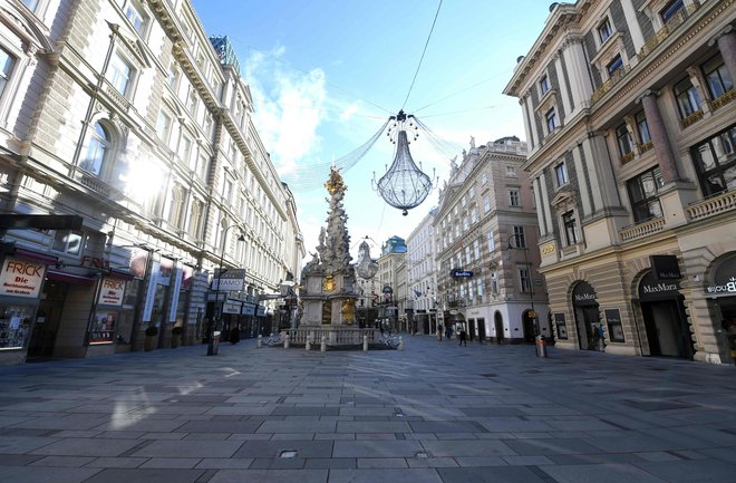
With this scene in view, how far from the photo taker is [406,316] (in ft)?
233

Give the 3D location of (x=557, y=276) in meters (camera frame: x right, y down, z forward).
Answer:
(13.74, 2.51, 24.08)

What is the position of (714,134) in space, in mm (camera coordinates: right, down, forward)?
(15513, -4796, 14836)

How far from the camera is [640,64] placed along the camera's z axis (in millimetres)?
17359

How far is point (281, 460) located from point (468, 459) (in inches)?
96.4

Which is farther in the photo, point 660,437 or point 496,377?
point 496,377

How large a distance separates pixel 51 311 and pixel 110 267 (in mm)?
2940

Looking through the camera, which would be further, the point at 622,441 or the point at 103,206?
the point at 103,206

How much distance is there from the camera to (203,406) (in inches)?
272

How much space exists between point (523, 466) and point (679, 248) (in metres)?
16.8

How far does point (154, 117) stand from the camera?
2033 centimetres

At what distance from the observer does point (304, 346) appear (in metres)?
22.4

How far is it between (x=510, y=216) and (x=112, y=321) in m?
32.7

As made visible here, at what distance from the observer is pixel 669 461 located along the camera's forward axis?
434 cm

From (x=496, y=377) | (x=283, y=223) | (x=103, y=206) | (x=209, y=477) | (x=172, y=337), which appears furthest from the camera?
(x=283, y=223)

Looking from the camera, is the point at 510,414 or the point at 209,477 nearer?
the point at 209,477

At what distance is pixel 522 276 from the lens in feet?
106

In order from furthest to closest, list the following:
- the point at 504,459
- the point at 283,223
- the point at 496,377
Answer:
the point at 283,223
the point at 496,377
the point at 504,459

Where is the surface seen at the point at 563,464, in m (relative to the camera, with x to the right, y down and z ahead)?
(2.50, 2.85, 4.23)

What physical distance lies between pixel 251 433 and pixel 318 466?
5.79 ft

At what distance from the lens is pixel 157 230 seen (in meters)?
20.5

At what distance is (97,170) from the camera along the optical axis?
16.5 meters

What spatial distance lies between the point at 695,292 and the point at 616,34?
15609mm
